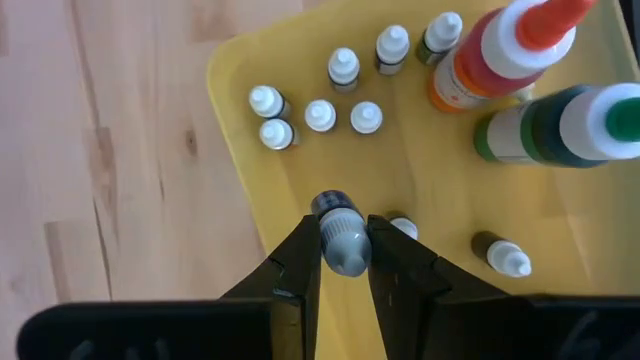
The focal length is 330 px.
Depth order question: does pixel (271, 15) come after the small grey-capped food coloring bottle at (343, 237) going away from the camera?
yes
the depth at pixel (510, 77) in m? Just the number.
0.129
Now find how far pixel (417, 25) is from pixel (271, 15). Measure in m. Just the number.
0.098
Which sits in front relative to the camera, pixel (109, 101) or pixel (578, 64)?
pixel (578, 64)
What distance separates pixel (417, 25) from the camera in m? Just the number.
0.211
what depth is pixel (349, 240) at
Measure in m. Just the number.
0.093
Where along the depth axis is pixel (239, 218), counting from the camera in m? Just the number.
0.232
